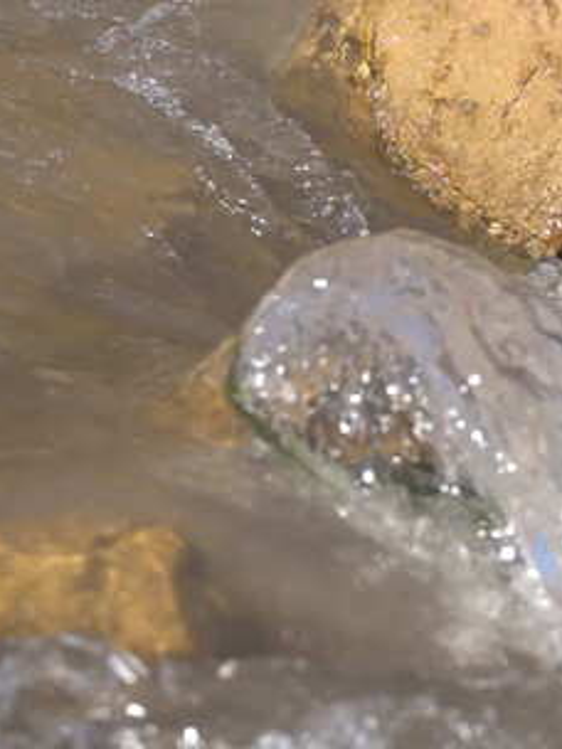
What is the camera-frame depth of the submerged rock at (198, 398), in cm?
310.7
